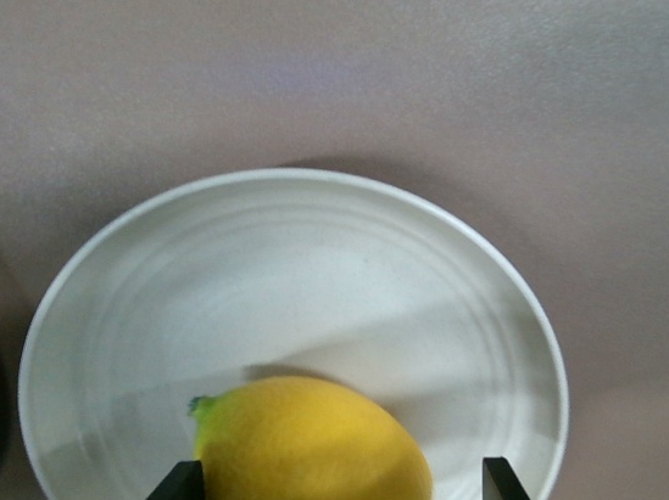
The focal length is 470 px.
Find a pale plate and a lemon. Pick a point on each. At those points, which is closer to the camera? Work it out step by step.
Pale plate: pixel (347, 256), depth ~ 17.5 cm
Lemon: pixel (312, 475), depth ~ 14.3 cm
Comparison: 14.3 < 17.5
Answer: lemon
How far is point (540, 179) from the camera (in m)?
0.176
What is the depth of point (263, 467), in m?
0.143
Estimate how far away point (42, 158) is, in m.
0.169
